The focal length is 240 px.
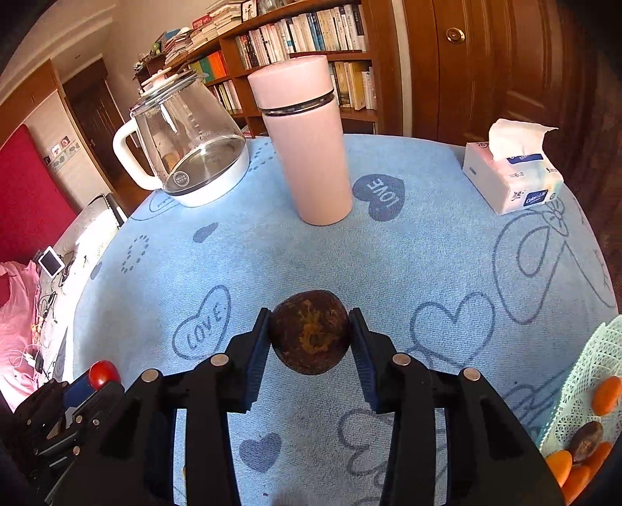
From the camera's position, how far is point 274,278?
222mm

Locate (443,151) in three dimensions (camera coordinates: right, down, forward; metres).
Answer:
(0.199, -0.153, 0.288)

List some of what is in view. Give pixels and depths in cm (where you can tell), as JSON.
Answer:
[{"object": "pink flask", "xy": [307, 140], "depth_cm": 17.7}, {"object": "pale green mesh basket", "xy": [595, 362]}, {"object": "tissue box", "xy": [513, 179]}, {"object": "dark brown round fruit", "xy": [310, 337], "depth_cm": 10.3}, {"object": "glass kettle", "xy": [187, 152]}]

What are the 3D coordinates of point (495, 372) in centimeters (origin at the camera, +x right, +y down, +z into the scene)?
(14.4, 9.0, 12.5)

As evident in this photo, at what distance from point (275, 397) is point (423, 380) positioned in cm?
13.2

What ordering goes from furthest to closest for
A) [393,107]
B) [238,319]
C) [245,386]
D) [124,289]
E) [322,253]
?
[393,107] → [124,289] → [322,253] → [238,319] → [245,386]

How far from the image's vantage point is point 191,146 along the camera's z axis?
27.3 centimetres

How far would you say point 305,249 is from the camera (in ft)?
0.776

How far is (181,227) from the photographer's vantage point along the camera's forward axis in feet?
0.986

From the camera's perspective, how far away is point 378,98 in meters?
0.742

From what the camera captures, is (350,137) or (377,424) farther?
(350,137)

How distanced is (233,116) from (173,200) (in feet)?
3.951

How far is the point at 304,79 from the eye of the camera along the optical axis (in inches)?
5.32

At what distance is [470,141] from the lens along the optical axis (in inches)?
30.82

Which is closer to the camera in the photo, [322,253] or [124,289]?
[322,253]

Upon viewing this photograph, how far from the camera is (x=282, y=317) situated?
0.109 meters

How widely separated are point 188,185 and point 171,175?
0.035m

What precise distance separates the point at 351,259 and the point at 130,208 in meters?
2.941
